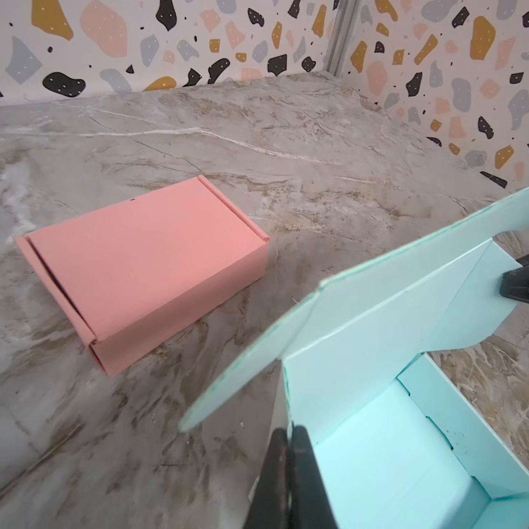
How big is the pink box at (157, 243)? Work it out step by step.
Physical size: about 15.3 cm
Edge pixels: (62, 308), (226, 198)
Size in pixels = sqrt((226 - 62)^2 + (308 - 198)^2) = 197 px
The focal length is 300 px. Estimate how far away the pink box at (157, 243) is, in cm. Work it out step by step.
Depth = focal length * physical size / size in pixels = 300 * 15.3 / 197 = 23.3 cm
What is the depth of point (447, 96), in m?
0.60
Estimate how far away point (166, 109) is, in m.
0.43
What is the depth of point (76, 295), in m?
0.19
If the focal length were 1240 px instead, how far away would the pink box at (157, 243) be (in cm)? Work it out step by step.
Depth = focal length * physical size / size in pixels = 1240 * 15.3 / 197 = 96.3 cm
